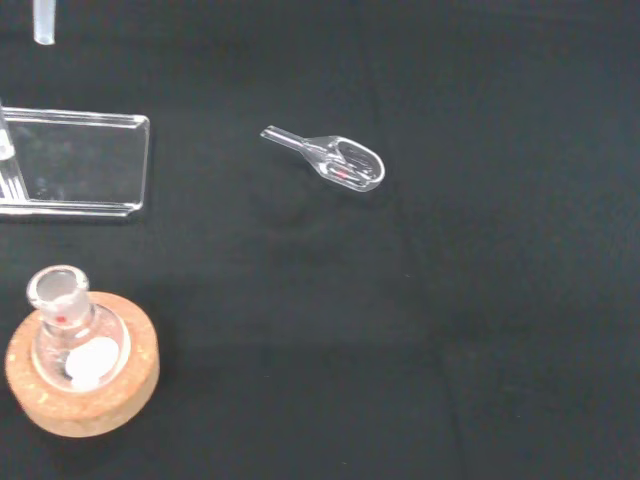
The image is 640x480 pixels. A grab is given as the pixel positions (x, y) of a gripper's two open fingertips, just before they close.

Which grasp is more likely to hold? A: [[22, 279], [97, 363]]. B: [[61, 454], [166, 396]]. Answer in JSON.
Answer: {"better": "A", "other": "slips"}

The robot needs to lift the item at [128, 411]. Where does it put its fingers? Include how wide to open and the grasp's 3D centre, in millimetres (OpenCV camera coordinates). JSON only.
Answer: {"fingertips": [[6, 341], [123, 290]], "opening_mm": 61, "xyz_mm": [-134, 39, 323]}

